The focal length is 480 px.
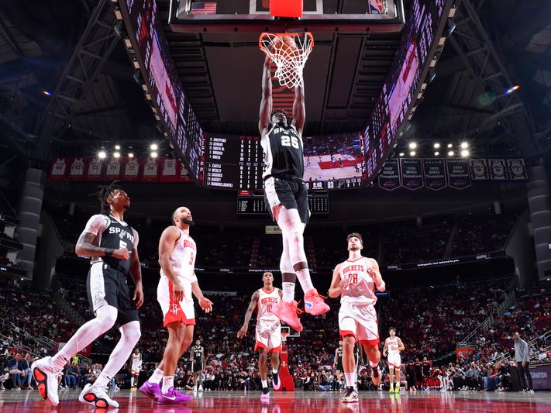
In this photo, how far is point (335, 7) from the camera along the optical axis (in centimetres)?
772

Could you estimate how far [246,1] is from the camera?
24.0 ft

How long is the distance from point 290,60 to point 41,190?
2551 centimetres

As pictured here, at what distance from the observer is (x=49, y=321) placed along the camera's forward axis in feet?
79.3

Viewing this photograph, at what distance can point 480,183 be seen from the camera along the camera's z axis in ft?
87.2

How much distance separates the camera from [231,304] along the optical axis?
3191 cm

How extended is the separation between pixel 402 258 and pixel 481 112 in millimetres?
10638

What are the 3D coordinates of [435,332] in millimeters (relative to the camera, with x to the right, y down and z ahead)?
(9200, 7245, 27308)

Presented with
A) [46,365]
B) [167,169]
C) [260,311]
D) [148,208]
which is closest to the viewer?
[46,365]

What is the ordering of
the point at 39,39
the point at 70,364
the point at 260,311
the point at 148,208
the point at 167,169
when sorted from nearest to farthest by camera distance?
the point at 260,311
the point at 70,364
the point at 39,39
the point at 167,169
the point at 148,208

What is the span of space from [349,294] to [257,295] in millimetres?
3720

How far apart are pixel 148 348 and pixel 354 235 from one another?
2168 cm

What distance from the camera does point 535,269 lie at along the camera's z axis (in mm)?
29383

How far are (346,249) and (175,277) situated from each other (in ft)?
96.4

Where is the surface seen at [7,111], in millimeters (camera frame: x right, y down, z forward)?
(-14991, -5328, 26798)

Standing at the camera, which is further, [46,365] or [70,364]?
[70,364]

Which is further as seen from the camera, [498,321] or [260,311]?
[498,321]

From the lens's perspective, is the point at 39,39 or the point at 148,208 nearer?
the point at 39,39

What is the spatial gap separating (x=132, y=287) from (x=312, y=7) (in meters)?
27.7

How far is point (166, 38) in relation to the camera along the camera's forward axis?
13.9m

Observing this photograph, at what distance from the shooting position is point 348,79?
16295 millimetres

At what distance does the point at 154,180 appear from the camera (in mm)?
26832

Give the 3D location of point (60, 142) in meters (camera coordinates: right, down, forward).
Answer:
(-12.25, -3.67, 27.32)
